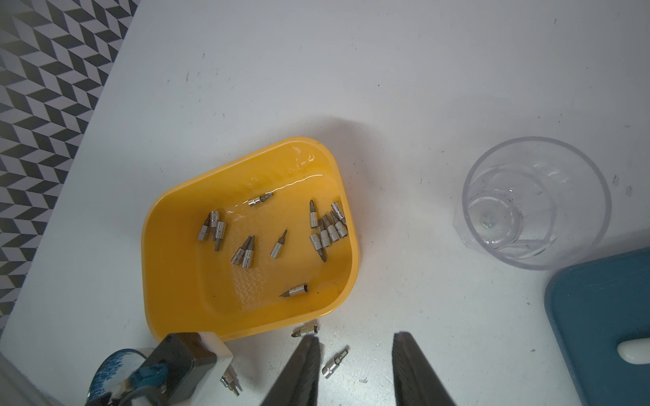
The gap from the gripper tips to the blue board at (597, 300) is around 0.25 m.
